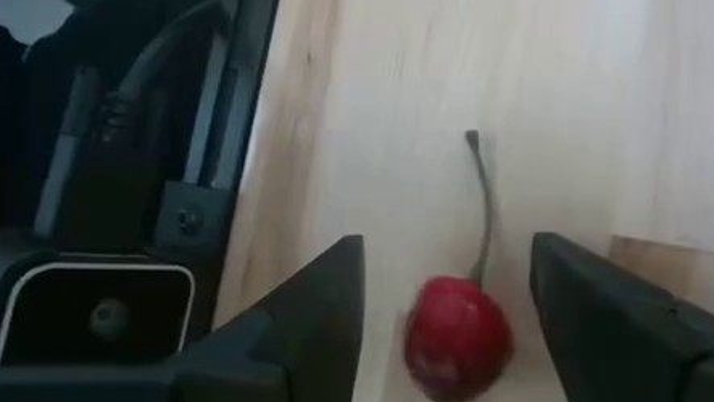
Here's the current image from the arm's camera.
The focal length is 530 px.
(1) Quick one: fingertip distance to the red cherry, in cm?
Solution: 2.1 cm.
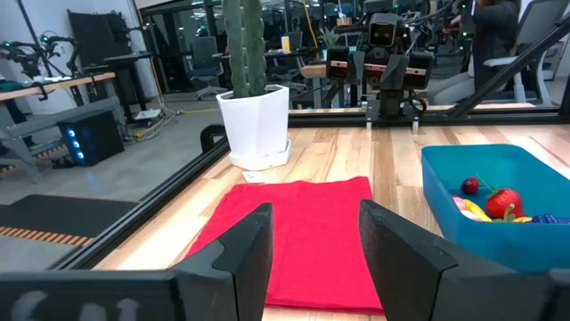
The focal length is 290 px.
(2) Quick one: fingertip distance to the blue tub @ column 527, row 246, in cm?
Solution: 25.7 cm.
